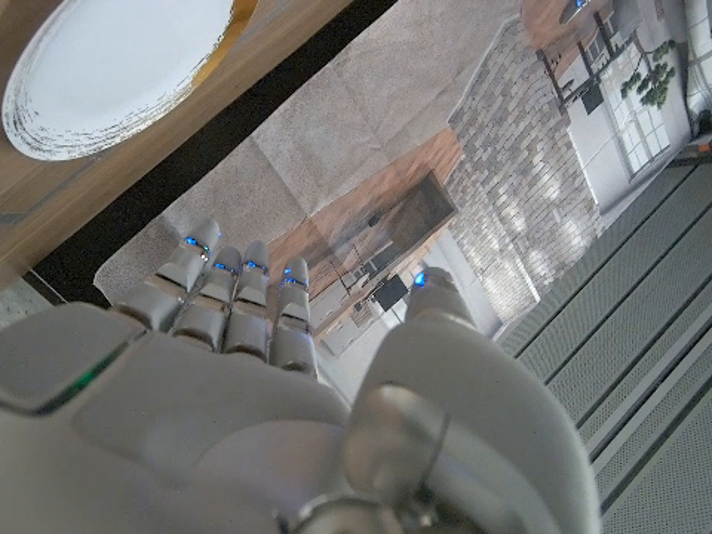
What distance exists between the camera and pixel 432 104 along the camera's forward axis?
2.587 ft

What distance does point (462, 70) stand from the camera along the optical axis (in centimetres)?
80.6

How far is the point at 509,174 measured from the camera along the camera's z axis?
901mm

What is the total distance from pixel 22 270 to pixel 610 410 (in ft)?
6.028

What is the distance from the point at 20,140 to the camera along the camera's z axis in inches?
8.58

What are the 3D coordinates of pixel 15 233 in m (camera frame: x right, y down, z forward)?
(-0.450, -0.042, 0.372)

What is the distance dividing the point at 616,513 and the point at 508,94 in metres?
1.217

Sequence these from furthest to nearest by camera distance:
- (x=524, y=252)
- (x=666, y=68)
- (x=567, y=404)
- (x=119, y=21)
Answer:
(x=567, y=404) → (x=666, y=68) → (x=524, y=252) → (x=119, y=21)

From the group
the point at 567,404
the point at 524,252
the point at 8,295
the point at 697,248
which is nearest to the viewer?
the point at 8,295

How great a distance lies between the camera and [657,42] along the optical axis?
1.035m

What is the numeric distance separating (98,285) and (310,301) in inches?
16.29

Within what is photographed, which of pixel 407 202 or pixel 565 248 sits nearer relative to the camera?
pixel 407 202

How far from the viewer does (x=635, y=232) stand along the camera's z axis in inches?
77.71

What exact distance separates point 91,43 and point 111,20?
0.079 ft

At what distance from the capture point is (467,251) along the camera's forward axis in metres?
0.883

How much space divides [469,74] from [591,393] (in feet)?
4.201

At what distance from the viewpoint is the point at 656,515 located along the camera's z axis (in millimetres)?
1105

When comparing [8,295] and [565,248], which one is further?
[565,248]

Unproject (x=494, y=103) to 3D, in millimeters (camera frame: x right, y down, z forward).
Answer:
(321, -362, 854)

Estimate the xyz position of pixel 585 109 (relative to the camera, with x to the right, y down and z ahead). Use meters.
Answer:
(0.587, -0.382, 0.973)

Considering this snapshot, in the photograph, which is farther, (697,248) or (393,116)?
(697,248)

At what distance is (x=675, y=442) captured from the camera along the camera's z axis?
1215mm

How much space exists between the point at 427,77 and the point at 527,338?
144.1 cm
